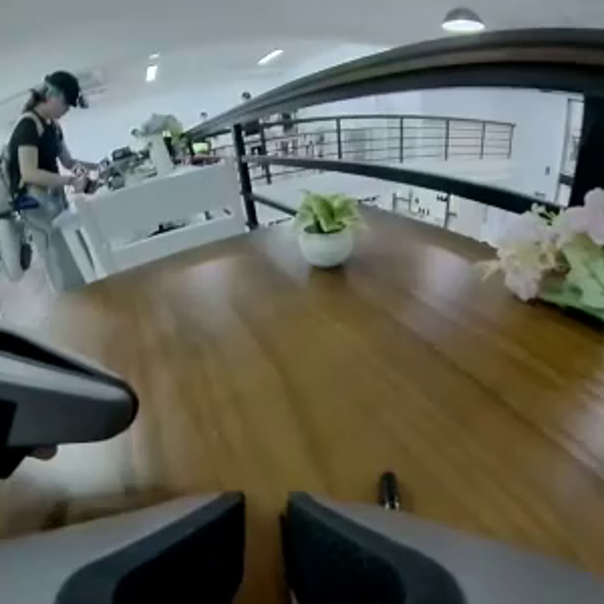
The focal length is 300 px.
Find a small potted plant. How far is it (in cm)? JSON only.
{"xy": [327, 218], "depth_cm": 30.6}
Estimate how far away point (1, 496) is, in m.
0.156
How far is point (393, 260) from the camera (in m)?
0.335
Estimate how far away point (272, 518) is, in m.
0.137
